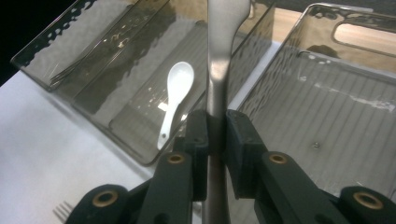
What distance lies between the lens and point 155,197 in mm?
51

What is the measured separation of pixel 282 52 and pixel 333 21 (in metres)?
0.078

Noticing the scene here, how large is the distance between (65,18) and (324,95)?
46.1 cm

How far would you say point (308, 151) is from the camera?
0.763 ft

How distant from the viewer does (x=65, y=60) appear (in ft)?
1.362

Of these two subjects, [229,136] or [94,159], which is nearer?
[229,136]

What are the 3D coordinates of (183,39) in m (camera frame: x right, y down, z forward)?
(-0.026, -0.133, 0.372)

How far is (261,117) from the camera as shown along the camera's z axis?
10.39 inches

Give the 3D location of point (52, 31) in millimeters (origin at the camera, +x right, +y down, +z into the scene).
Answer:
(-271, -149, 376)

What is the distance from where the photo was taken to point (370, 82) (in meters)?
0.253

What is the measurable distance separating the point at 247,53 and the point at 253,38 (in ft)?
0.067

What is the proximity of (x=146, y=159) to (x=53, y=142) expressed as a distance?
17.9 cm

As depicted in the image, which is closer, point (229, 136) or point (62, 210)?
point (229, 136)

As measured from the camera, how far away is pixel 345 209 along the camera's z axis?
0.052 metres

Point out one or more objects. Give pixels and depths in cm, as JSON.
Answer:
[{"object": "table knife", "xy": [220, 55], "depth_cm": 8.6}]

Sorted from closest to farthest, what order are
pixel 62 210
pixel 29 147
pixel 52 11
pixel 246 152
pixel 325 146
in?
pixel 246 152, pixel 325 146, pixel 62 210, pixel 29 147, pixel 52 11

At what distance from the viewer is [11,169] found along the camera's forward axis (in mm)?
331

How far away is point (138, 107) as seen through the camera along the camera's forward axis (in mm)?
324
